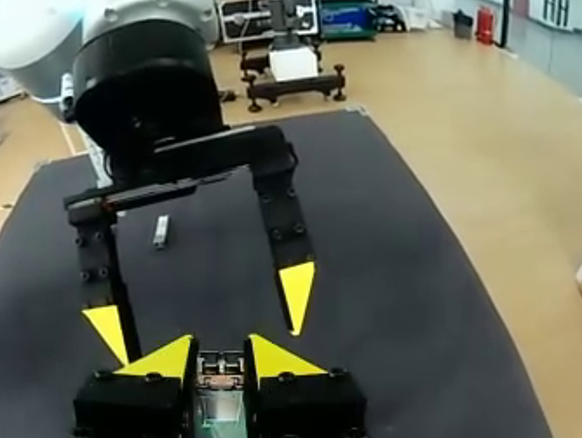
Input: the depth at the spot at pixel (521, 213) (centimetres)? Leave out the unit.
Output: 152.9
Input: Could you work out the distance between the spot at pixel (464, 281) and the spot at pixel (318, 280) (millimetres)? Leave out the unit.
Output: 172
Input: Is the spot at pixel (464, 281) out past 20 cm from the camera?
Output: yes
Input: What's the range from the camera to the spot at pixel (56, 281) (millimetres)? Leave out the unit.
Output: 408
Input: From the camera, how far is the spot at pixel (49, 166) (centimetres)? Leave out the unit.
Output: 62.4
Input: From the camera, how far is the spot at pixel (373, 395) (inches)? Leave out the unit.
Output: 11.9
